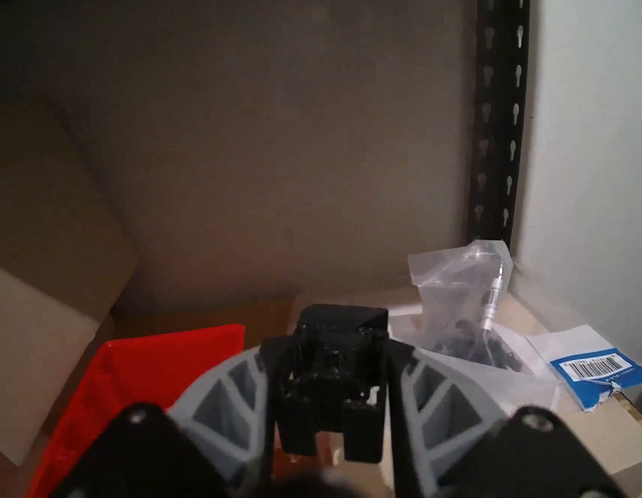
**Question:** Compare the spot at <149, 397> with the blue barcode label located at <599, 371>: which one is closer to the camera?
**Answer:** blue barcode label located at <599, 371>

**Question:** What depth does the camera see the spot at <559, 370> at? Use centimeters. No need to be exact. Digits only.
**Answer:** 22

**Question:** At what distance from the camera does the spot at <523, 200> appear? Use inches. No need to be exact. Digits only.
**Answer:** 17

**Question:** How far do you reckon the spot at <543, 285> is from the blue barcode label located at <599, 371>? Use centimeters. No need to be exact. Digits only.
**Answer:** 12

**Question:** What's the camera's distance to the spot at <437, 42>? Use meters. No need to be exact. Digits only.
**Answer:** 0.35

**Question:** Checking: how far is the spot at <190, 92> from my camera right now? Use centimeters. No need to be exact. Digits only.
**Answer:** 34

